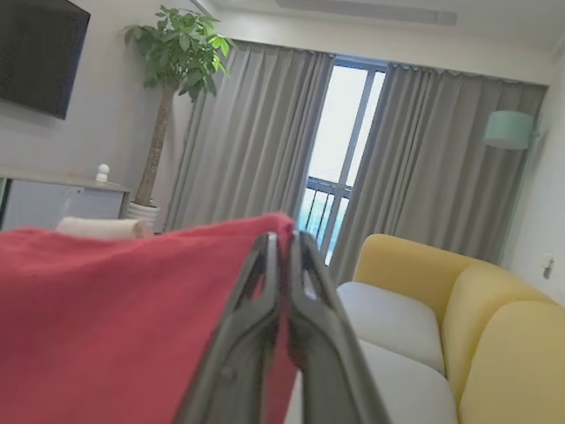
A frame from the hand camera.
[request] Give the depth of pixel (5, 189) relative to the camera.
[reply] 2.21 m
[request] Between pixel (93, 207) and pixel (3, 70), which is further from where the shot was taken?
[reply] pixel (93, 207)
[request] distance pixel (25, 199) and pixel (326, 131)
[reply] 2.47 m
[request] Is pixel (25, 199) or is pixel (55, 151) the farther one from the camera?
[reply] pixel (55, 151)
